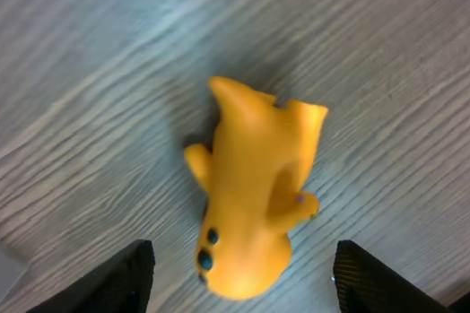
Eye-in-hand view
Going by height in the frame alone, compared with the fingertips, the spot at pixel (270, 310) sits lower.
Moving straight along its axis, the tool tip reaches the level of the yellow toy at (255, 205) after 6.4 cm.
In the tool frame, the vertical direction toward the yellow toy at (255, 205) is down.
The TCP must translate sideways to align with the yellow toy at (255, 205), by 0.9 cm to the right.
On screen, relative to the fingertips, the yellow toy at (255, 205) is higher.
